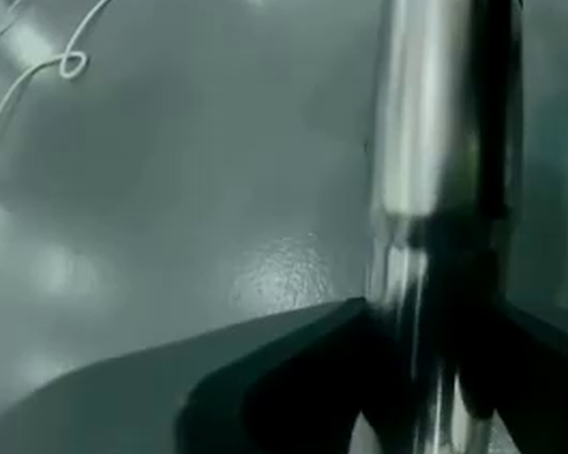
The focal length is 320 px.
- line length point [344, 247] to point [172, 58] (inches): 12.8
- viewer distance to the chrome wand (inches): 3.0
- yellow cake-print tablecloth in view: no
